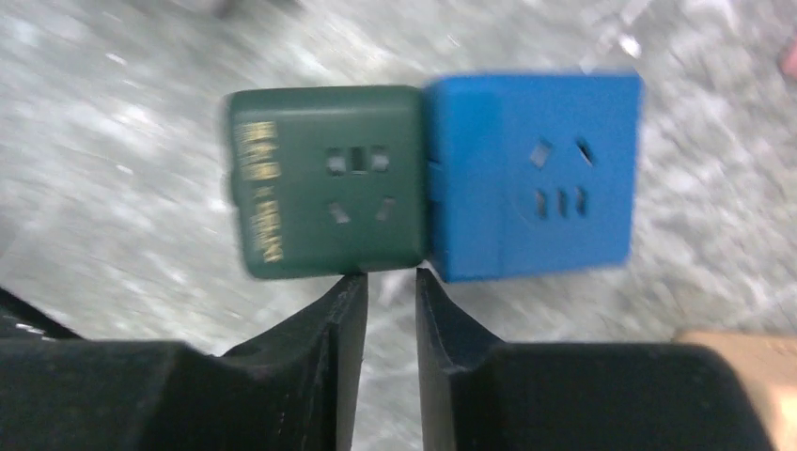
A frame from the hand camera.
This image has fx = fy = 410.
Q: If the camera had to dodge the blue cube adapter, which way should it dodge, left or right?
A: left
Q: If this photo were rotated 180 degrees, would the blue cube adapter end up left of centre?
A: yes
